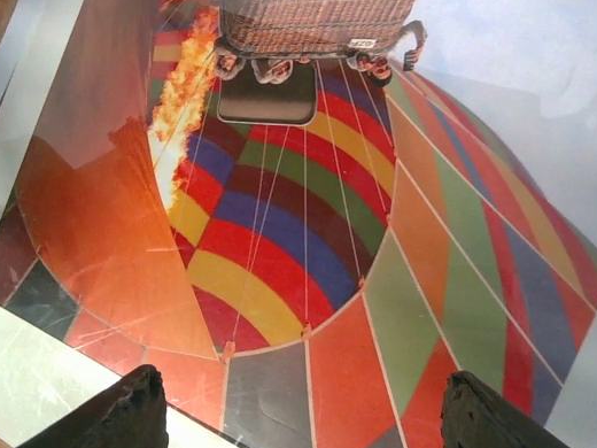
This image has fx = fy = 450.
nearer the camera, point x=150, y=318 or point x=574, y=132 - Point x=574, y=132
point x=170, y=380 depth from viewpoint - 173 mm
point x=462, y=341 → point x=229, y=365 length - 83 mm
farther object (point x=462, y=341 | point x=307, y=178) - Point x=307, y=178
true distance point x=150, y=318 to point x=170, y=380 - 26 mm
estimated depth of point x=229, y=365 - 167 mm
Euclidean distance point x=307, y=178 to point x=330, y=136 - 18 mm
